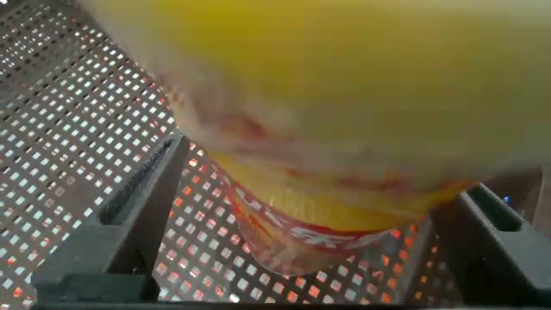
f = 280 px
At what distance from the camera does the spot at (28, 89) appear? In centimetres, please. 26.4
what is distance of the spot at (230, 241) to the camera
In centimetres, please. 21.1
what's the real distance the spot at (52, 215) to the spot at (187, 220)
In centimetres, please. 11.2
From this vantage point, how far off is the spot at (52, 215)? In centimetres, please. 22.6
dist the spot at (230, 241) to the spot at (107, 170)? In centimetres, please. 12.0
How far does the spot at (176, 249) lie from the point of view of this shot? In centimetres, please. 21.2
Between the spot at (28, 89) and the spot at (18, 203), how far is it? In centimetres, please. 10.9
